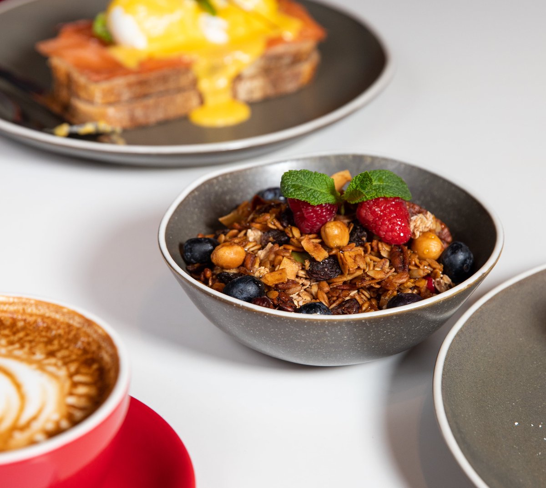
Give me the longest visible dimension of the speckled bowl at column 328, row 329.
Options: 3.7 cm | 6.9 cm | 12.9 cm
12.9 cm
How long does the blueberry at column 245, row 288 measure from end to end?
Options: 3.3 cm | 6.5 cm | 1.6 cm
1.6 cm
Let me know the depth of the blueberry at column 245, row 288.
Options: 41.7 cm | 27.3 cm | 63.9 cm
41.7 cm
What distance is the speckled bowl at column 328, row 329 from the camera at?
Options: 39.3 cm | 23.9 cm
39.3 cm
